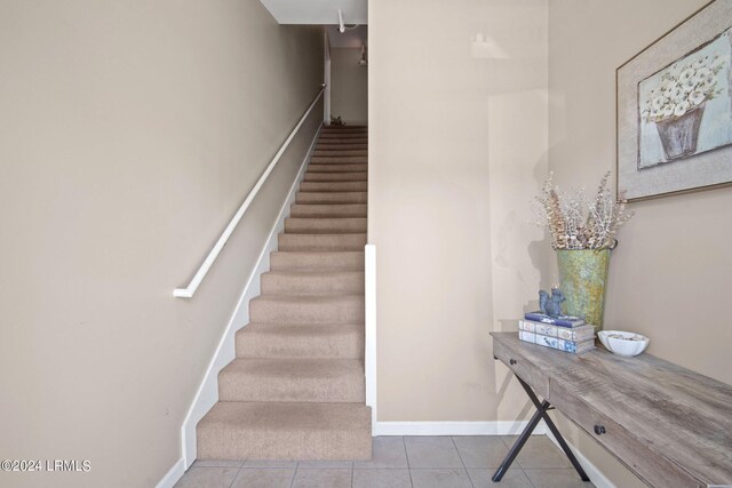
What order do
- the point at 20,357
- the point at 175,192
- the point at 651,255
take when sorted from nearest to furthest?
1. the point at 20,357
2. the point at 651,255
3. the point at 175,192

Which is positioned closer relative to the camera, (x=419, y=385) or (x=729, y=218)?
(x=729, y=218)

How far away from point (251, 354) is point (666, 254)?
2.28 metres

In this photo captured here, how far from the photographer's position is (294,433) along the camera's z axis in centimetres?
182

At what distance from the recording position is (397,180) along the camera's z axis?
220 centimetres

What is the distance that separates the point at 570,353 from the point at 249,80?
2683mm

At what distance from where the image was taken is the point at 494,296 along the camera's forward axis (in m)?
2.16

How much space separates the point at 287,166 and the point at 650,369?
10.8 feet

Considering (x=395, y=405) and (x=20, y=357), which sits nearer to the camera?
(x=20, y=357)

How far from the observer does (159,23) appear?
159 centimetres

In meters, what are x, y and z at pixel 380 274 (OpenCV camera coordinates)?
(0.09, 0.20, 2.18)

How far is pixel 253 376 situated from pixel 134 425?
725 millimetres

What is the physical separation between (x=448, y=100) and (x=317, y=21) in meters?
1.62

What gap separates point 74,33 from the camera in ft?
3.77

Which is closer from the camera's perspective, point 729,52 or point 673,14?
point 729,52

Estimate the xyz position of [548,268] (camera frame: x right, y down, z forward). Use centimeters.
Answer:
(113, 15, 214)

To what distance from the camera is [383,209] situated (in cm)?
221

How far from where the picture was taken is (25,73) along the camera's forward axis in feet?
3.25

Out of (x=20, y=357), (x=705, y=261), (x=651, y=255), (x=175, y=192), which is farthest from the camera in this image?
(x=175, y=192)

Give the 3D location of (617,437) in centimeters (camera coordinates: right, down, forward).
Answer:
(65, 50, 89)

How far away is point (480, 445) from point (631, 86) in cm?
198

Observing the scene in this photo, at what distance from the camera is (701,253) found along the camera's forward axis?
1.17 m

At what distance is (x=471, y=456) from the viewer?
6.27 ft
